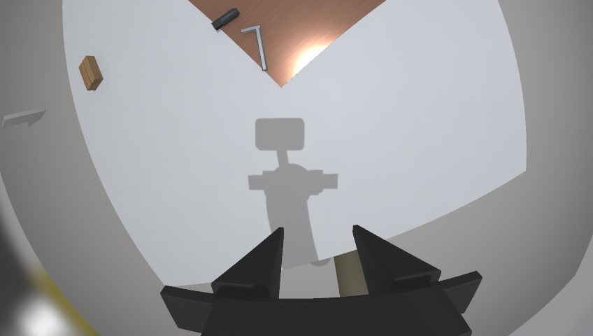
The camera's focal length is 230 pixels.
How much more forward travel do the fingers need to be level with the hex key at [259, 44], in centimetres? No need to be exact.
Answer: Measured along the approach axis, the fingertips are short of the hex key at [259, 44] by 21 centimetres.
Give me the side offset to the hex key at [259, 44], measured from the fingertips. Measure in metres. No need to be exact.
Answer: The sideways correction needed to align the end effector with the hex key at [259, 44] is 0.07 metres to the left.
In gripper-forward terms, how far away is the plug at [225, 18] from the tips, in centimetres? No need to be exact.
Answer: Counting only the direction the gripper points, the plug at [225, 18] is ahead of the jaw tips by 20 centimetres.
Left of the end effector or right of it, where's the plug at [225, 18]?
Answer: With the gripper as reference, the plug at [225, 18] sits to the left.
